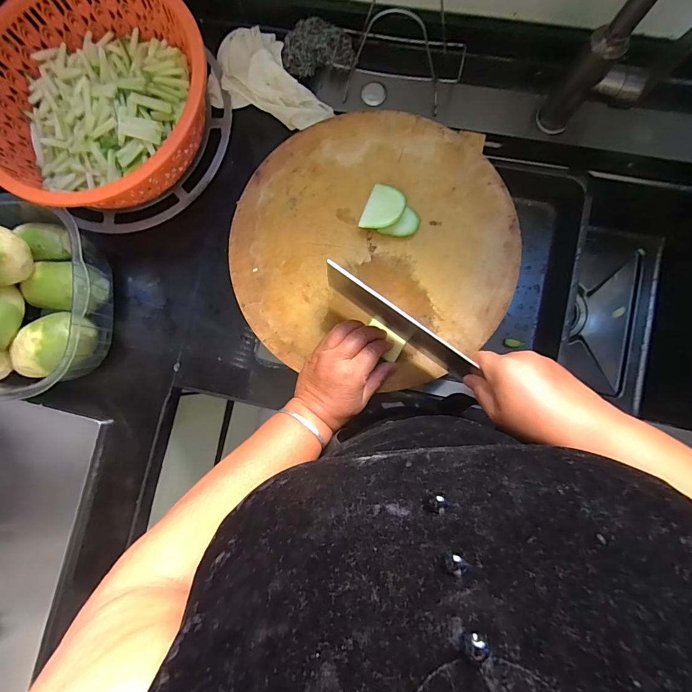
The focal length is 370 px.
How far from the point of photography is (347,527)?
6.74 inches

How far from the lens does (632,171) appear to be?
0.530 m

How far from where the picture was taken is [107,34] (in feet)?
1.650

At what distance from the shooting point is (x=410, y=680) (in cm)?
12.7

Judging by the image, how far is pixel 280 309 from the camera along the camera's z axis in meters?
0.454

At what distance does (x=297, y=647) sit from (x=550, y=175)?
676mm

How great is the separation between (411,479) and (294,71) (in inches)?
22.37

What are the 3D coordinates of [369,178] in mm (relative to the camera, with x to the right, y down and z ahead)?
(28, -210, 464)

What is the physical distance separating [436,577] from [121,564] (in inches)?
9.27

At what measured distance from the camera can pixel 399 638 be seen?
0.449 ft

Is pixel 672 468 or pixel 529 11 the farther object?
pixel 529 11

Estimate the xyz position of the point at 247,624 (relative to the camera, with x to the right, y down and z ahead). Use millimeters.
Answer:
(-40, 112, 144)

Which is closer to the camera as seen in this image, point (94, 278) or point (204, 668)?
point (204, 668)

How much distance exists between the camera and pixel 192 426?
0.779 m

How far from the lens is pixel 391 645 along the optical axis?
0.135 meters

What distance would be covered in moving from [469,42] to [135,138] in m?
0.472

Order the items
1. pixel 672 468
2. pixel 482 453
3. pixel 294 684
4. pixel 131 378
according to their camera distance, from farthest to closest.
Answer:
pixel 131 378 > pixel 672 468 > pixel 482 453 > pixel 294 684

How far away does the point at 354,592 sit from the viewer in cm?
14.9

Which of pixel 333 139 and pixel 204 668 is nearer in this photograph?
pixel 204 668

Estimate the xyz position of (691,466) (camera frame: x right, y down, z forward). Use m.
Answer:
(0.237, 0.083, 0.262)

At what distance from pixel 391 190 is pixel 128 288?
40.3 cm

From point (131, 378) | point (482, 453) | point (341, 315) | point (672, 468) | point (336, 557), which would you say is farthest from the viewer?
point (131, 378)

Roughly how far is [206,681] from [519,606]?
120mm
